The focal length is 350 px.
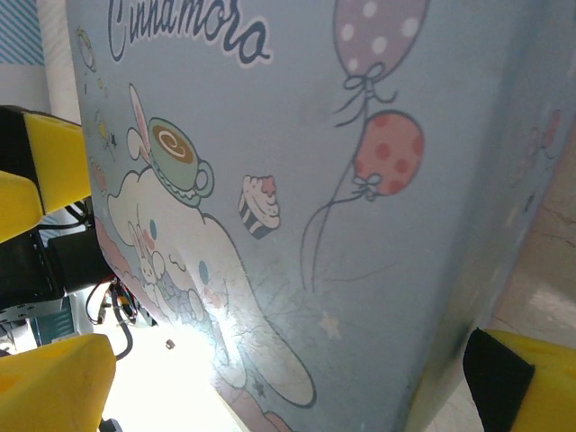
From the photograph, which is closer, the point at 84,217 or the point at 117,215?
the point at 117,215

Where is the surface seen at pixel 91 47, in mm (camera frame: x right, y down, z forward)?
(-71, -63, 129)

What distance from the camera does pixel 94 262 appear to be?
0.362 m

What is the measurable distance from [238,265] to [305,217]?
0.030 meters

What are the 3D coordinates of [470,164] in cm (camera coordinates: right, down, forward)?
(2.7, -0.8, 5.2)

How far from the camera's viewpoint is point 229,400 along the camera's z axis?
12.2 centimetres

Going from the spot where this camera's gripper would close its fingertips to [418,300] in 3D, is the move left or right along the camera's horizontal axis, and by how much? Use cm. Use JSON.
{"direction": "right", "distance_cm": 2.2}

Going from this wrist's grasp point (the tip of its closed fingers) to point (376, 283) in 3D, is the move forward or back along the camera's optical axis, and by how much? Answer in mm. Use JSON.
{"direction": "back", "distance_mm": 26}

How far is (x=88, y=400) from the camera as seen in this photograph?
8.4cm

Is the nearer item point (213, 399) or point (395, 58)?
point (395, 58)

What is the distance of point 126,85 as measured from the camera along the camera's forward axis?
11.6 centimetres

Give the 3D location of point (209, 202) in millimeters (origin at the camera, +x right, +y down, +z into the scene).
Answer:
(-20, -4, 97)

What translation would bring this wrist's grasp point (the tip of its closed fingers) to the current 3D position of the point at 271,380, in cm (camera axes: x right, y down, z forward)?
(-0.5, 1.1, 0.7)

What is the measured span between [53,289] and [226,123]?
0.339 m

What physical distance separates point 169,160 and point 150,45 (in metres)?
0.032

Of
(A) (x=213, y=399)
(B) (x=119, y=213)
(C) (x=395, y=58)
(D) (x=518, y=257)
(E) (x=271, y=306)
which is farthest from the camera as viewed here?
(A) (x=213, y=399)

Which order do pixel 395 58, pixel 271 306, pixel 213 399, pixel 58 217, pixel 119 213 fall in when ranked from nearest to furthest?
pixel 395 58 → pixel 271 306 → pixel 119 213 → pixel 213 399 → pixel 58 217

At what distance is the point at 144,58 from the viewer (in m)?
0.103

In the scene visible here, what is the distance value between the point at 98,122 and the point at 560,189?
0.165 m

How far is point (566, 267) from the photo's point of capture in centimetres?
10.3

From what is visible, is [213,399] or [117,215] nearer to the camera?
[117,215]

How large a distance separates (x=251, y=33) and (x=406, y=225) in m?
0.049

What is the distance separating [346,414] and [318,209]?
0.050 m

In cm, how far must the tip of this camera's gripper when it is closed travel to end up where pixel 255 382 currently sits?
2.2

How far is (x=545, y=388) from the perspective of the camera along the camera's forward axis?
66mm

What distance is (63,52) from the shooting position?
1.343 ft

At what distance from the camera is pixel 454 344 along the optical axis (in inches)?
3.19
